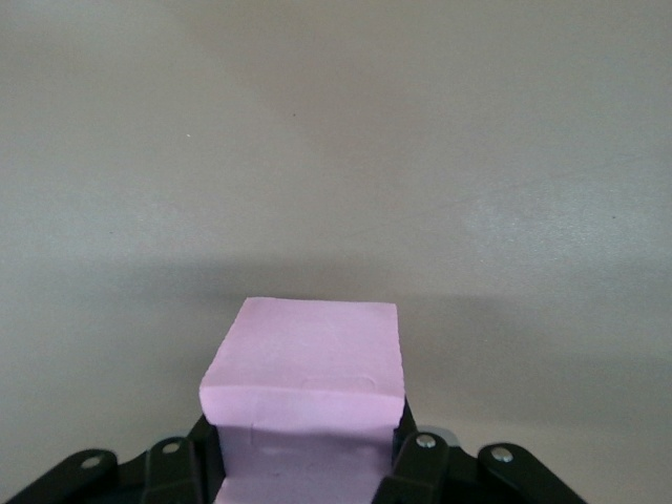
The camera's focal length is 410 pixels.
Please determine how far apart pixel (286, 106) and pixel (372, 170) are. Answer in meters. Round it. Around 0.08 meters, point to point.
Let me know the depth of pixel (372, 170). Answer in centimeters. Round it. Roughly 27 centimeters.
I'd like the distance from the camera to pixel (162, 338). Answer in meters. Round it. Pixel (162, 338) sits about 0.30 meters away.
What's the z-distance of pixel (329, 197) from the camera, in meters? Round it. 0.28 meters, roughly.
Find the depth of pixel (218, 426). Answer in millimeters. The camera is 127 millimeters from pixel (218, 426).
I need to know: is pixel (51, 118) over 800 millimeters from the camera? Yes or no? No.
